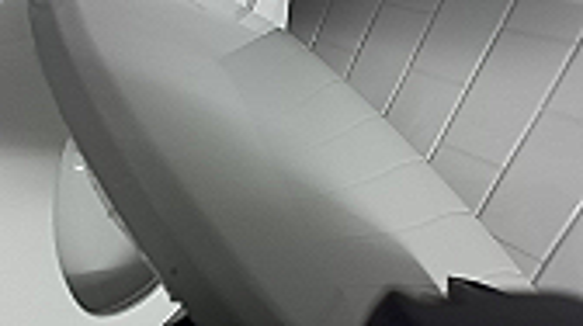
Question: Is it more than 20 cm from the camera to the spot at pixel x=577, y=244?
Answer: Yes

